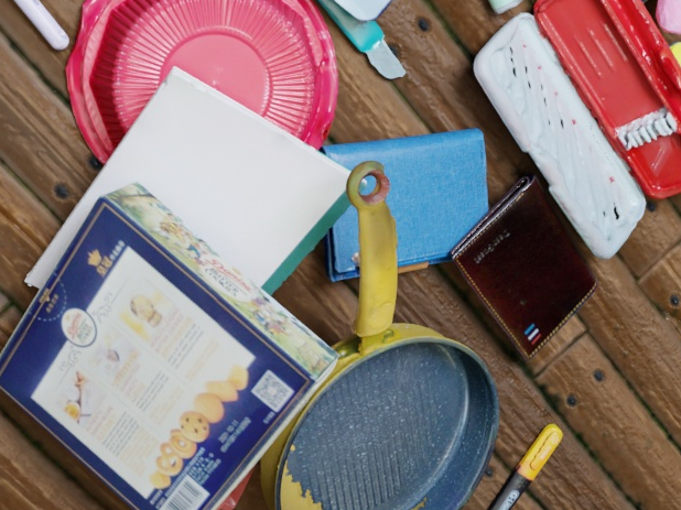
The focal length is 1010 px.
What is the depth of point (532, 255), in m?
0.793
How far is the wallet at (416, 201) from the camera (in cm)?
77.0
